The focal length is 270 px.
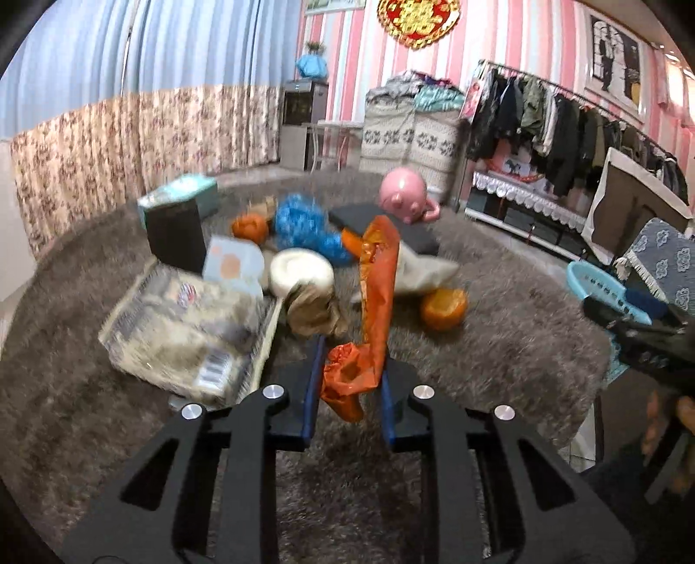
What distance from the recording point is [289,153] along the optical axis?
2.675m

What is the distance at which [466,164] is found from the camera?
6.367 ft

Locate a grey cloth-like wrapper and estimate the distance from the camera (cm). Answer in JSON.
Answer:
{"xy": [426, 273], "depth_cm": 21.8}

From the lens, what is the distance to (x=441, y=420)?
62 mm

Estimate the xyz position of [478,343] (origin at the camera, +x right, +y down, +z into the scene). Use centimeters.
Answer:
(11.3, 5.8, 20.8)

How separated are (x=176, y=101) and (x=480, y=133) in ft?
8.020

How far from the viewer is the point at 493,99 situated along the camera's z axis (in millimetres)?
1363

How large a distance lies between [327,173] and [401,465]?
20.82 inches

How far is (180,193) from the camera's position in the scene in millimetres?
304

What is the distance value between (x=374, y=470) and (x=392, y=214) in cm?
33.2

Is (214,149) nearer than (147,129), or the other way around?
(147,129)

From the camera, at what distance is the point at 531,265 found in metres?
0.343

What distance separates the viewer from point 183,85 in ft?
5.048

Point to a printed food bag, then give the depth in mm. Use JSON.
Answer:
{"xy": [187, 330], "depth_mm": 151}

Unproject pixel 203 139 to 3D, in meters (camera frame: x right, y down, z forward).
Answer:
(-1.349, -1.286, 2.030)

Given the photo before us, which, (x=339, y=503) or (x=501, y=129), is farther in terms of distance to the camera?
(x=501, y=129)

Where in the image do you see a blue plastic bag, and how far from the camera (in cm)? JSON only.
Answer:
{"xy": [304, 226], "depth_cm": 27.0}

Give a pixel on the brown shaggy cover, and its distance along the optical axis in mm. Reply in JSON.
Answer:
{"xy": [500, 347], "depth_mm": 204}

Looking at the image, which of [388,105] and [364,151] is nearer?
[388,105]

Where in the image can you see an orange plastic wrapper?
(374,295)

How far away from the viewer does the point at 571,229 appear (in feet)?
5.110

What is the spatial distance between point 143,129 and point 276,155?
5.359 feet

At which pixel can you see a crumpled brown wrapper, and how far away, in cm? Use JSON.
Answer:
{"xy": [313, 310], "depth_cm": 18.9}
